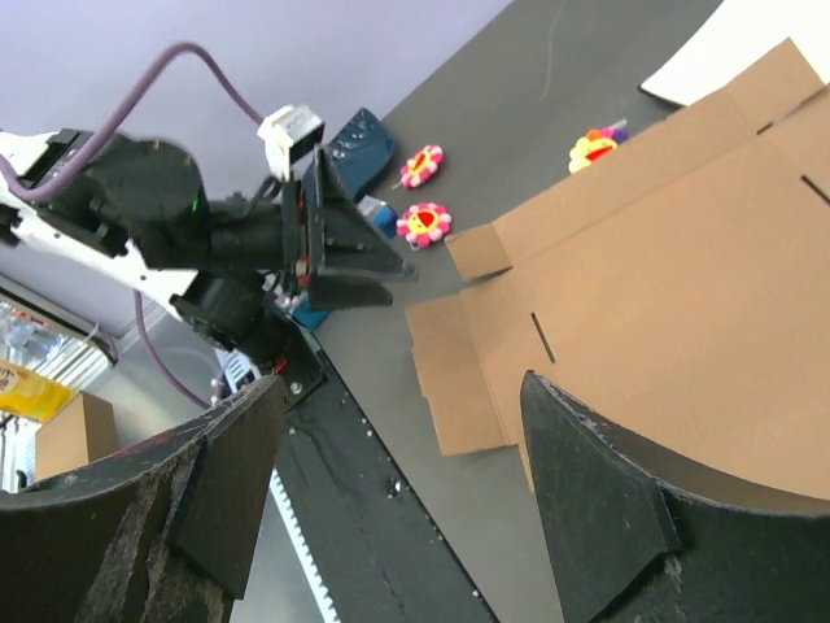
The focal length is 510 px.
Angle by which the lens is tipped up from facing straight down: 42°
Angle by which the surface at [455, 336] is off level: 23°
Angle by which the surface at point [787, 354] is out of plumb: 88°
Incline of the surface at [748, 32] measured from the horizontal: 1°
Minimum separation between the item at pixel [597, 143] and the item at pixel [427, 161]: 17.4 cm
